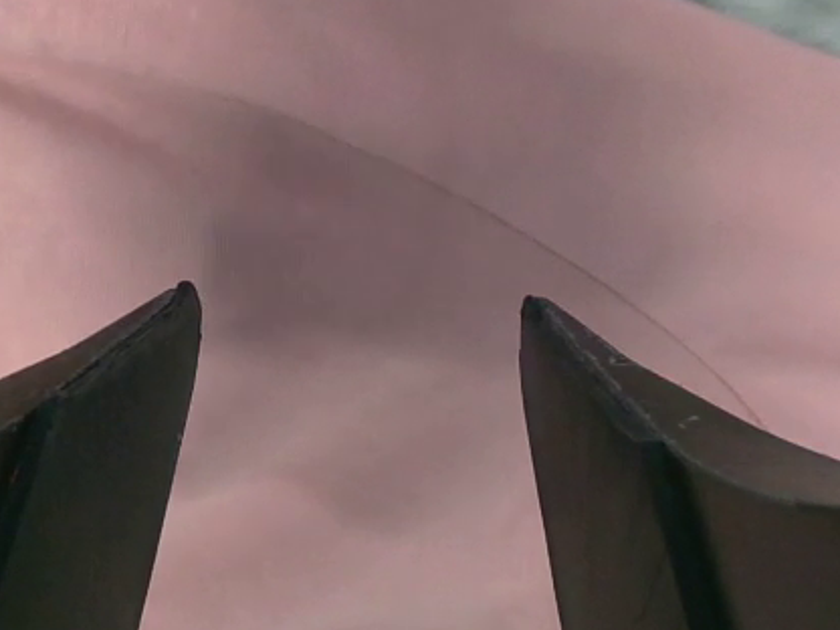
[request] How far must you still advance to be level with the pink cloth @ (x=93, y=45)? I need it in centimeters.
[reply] 4cm.
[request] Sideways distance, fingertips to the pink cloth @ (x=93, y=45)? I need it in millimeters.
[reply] Left by 50mm.
